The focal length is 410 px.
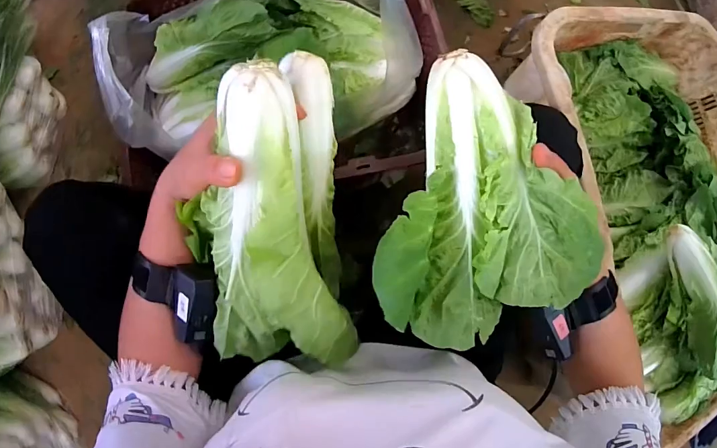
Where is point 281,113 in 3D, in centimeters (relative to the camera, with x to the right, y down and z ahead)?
(-5.1, -7.0, 25.6)

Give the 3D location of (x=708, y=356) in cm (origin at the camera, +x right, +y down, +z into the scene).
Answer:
(48.3, 21.3, 40.4)

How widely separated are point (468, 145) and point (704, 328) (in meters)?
0.454

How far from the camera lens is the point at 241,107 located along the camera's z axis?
245mm

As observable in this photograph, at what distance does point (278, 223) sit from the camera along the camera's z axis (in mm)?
269

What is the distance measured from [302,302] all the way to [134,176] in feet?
1.108

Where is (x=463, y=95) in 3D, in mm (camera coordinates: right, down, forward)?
(77, -93, 285)

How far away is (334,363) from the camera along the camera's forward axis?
0.349 metres

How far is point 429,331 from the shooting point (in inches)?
12.22

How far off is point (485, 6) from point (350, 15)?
0.439m

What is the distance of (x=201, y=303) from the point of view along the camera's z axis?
1.015ft

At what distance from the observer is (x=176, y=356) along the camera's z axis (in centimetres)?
33.2

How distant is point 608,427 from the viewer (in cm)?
26.7

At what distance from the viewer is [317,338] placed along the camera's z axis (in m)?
0.314

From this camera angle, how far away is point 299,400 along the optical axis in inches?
10.24

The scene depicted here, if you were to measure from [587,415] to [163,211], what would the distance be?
40.0 centimetres

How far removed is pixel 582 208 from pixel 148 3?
64.0cm

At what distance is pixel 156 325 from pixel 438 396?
0.237 metres
